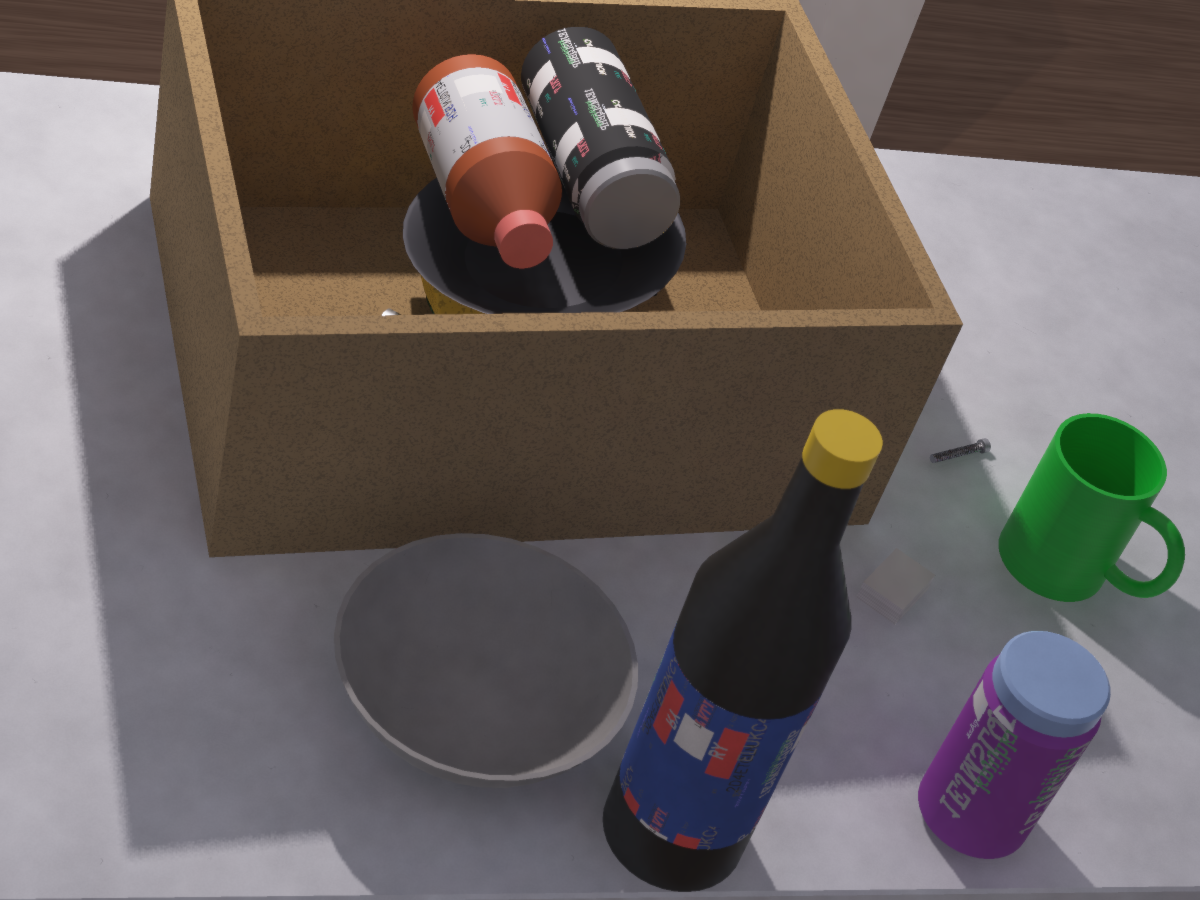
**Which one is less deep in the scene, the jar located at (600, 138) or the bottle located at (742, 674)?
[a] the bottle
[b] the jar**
[a] the bottle

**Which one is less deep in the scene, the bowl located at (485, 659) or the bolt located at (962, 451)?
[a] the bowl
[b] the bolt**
[a] the bowl

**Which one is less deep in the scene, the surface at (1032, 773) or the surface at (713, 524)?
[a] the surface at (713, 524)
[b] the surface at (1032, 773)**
[b] the surface at (1032, 773)

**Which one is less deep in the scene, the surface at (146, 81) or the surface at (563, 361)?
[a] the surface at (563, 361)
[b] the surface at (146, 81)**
[a] the surface at (563, 361)

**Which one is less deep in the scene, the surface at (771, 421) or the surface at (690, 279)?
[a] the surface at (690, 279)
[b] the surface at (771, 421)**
[b] the surface at (771, 421)

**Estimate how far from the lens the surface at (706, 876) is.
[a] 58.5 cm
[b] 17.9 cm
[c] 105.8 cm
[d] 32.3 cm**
[c] 105.8 cm

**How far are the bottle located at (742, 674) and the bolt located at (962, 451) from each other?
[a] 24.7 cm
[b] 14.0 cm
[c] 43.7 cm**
[c] 43.7 cm

